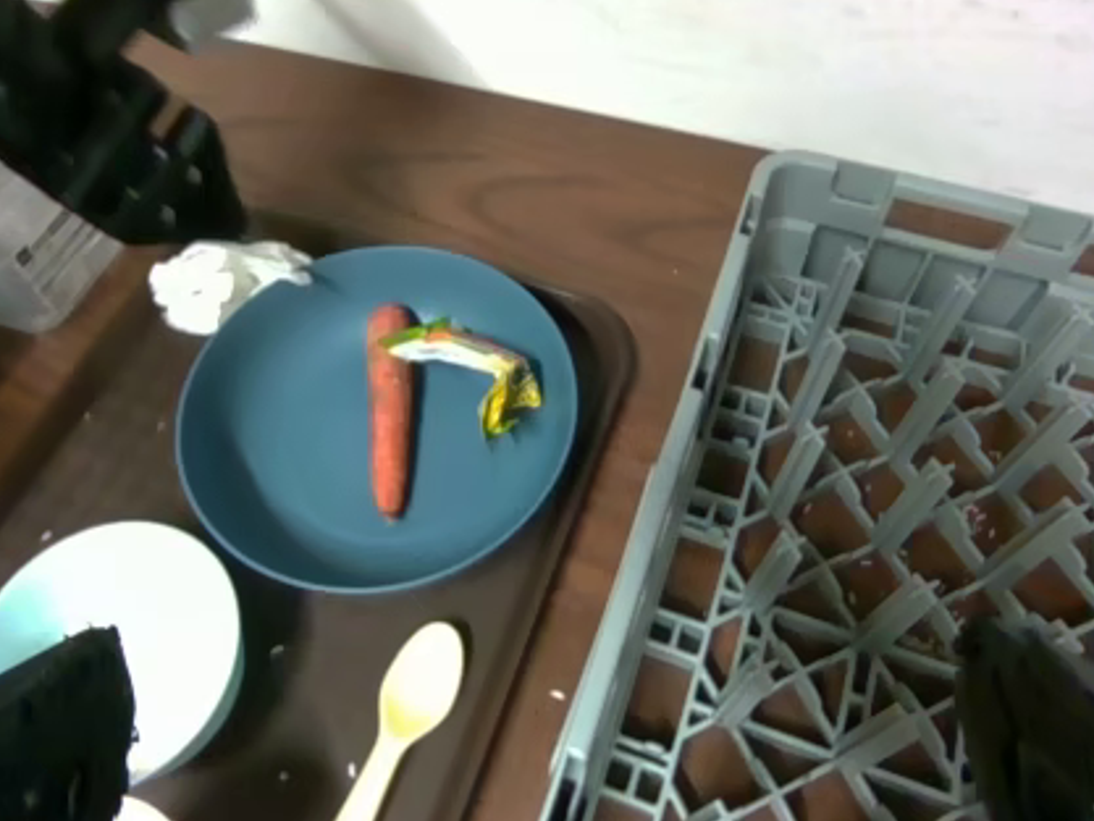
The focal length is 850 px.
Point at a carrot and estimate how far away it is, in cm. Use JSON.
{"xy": [386, 368], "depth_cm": 46.1}
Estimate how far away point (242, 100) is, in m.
0.637
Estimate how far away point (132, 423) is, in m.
0.483
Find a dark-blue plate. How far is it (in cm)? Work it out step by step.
Pixel: (268, 441)
Opposite edges: (179, 419), (575, 419)
Apparent span = 575 − 179 = 396 px
True span ≈ 20.4 cm
Depth = focal length × true span / apparent span = 850 × 20.4 / 396 = 43.8 cm
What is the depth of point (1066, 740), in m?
0.073
